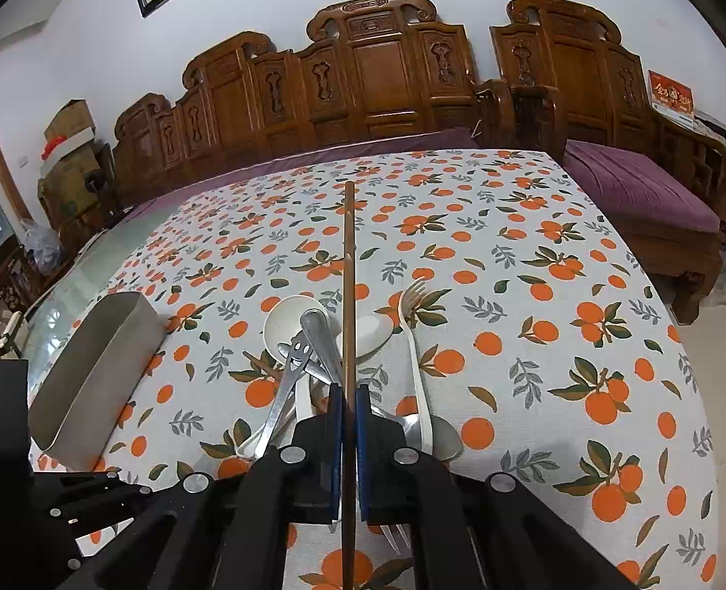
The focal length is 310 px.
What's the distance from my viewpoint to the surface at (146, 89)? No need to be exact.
116 cm.
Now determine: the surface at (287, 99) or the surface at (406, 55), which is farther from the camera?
The surface at (287, 99).
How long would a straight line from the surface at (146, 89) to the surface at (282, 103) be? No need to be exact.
97 cm.
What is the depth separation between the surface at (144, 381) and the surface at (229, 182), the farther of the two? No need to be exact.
89 cm.
